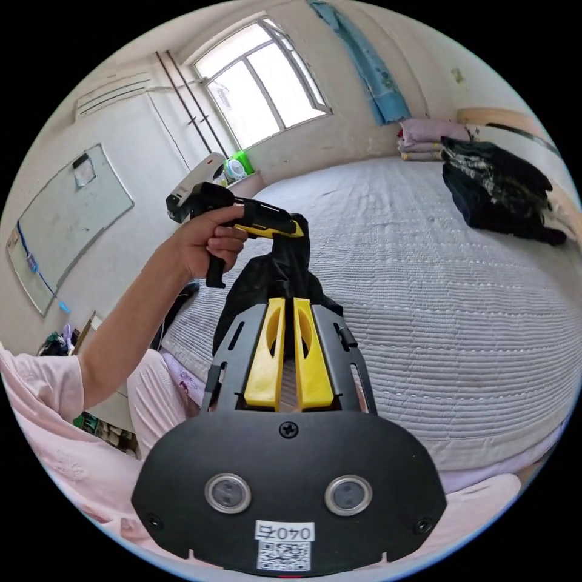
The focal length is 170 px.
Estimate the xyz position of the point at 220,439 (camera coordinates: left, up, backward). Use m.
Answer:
(0.023, -0.045, -0.040)

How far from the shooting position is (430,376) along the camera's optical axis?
7.78 inches

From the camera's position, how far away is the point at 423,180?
688 millimetres

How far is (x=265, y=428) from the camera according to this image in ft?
0.148

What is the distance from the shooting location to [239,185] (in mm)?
2003

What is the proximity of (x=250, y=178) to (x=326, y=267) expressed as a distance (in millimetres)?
2538

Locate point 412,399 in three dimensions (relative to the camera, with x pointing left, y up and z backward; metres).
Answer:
(-0.183, -0.153, -0.192)

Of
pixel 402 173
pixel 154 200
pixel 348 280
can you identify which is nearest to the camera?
pixel 348 280

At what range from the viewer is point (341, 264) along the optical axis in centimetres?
45.6

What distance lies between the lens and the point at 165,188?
4.733ft

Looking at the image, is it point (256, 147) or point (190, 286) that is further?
point (256, 147)

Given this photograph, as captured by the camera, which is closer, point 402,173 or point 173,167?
point 402,173

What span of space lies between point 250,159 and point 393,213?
8.947ft

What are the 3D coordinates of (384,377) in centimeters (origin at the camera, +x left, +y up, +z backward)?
(-14.9, -12.9, -23.3)

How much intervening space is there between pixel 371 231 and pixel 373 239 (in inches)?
2.10

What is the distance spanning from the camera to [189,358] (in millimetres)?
450

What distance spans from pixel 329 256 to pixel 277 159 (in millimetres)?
2511

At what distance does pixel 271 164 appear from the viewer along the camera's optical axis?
7.034 ft

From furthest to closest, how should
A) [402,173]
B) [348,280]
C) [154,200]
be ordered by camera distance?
[154,200] > [402,173] > [348,280]

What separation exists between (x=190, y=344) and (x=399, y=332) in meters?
0.580

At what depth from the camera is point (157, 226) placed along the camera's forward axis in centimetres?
148.9

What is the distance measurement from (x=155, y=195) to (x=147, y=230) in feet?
1.455

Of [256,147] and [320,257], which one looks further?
[256,147]
